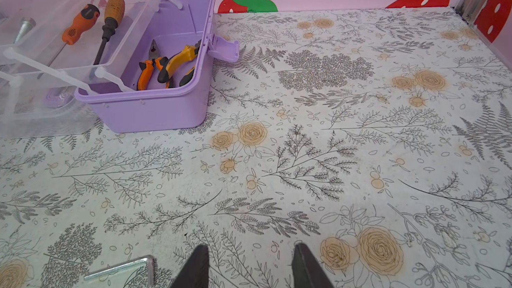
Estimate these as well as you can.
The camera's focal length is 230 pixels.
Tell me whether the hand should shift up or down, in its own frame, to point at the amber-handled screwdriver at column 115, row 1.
Up
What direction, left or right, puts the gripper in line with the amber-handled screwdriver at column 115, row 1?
Left
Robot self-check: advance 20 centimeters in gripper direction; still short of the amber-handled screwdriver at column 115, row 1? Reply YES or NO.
YES
